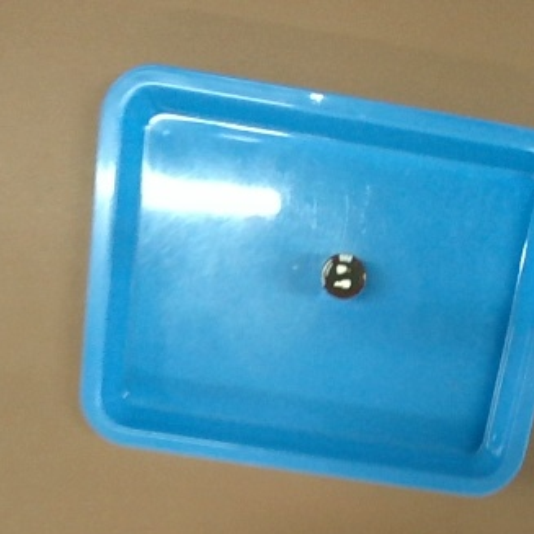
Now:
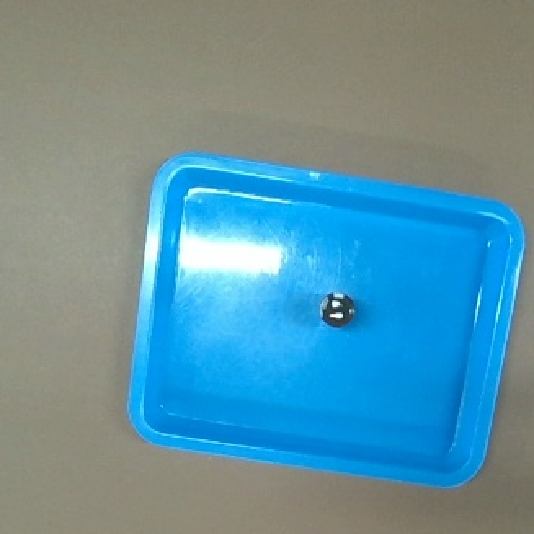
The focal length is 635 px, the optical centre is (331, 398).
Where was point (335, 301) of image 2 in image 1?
[341, 265]
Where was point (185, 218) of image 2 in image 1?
[147, 154]
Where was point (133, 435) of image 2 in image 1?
[90, 429]
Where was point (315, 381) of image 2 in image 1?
[315, 364]
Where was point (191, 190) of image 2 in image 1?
[155, 117]
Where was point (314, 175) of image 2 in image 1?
[315, 98]
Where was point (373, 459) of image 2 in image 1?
[385, 461]
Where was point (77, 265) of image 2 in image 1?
[11, 215]
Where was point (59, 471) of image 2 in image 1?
[1, 472]
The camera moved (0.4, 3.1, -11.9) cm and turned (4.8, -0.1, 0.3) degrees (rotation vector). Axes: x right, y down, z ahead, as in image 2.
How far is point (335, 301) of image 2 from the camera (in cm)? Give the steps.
Match in image 1: (341, 265)
Lens distortion: small
Without the rotation = (341, 265) rotated by (-4.8, 0.1, -0.3) degrees = (341, 320)
Shift in y = 320 - 301 = 19 px
Pixels from centre = 320 - 398 = -78 px
Depth = (focal length * move down - pixels from centre * move ahead) / shift = (635 * 3.1 - (-78) * (-11.9)) / 19 = (1968.5 - 928.2) / 19 = 1040.3 / 19 = 54.8 cm
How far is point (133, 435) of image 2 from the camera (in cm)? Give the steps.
Match in image 1: (90, 429)
Lens distortion: small
Without the rotation = (90, 429) rotated by (-4.8, 0.1, -0.3) degrees = (90, 484)
Shift in y = 484 - 435 = 49 px
Pixels from centre = 484 - 398 = 86 px
Depth = (focal length * move down - pixels from centre * move ahead) / shift = (635 * 3.1 - 86 * (-11.9)) / 49 = (1968.5 - (-1023.4)) / 49 = 2991.9 / 49 = 61.1 cm
